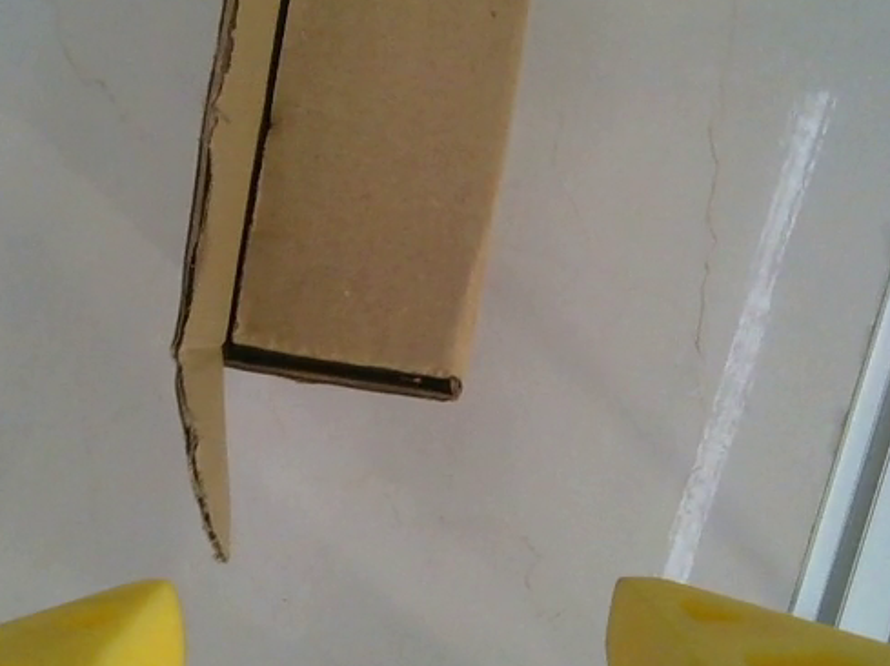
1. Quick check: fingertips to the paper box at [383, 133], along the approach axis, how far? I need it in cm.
8.6
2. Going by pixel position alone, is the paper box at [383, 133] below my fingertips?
no
